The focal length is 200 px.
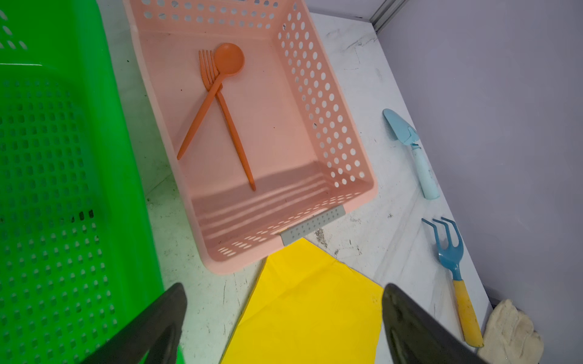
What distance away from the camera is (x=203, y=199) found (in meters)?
0.234

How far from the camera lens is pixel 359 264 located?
31.2cm

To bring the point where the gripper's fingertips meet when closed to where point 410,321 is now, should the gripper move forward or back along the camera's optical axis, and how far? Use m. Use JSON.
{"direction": "back", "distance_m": 0.020}

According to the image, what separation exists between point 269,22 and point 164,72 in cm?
17.5

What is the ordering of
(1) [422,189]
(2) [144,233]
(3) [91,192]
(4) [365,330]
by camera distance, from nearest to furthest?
1. (2) [144,233]
2. (3) [91,192]
3. (4) [365,330]
4. (1) [422,189]

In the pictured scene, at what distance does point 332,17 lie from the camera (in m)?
0.439

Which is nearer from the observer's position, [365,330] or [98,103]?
[98,103]

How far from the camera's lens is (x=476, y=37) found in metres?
0.405

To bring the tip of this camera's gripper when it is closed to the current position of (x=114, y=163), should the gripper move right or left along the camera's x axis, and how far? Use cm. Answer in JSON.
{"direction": "left", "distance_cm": 11.1}

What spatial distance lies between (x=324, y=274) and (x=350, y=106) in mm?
288

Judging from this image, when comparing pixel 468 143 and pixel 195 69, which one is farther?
pixel 468 143

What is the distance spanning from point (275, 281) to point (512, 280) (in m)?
0.558

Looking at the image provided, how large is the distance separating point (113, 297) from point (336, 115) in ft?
0.988

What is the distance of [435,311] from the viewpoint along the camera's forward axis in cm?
35.5

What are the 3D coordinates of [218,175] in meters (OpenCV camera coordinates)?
(-0.082, -0.005, 0.247)

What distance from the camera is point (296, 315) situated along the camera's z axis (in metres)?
0.250

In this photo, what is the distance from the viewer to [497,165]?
42.4cm

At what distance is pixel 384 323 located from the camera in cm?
9.3

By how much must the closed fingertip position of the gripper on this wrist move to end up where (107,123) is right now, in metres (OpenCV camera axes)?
(-0.116, -0.085, 0.040)

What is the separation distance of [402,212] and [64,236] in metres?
0.460

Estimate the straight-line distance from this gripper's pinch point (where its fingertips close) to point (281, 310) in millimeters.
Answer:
177

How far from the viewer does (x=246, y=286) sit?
23.6cm

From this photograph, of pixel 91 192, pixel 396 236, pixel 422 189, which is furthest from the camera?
pixel 422 189

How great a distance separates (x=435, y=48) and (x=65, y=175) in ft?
2.174

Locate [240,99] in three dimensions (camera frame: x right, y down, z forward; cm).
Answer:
(-6.4, -10.4, 28.8)

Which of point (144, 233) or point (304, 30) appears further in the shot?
point (304, 30)

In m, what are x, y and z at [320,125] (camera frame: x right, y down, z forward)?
(0.050, -0.074, 0.304)
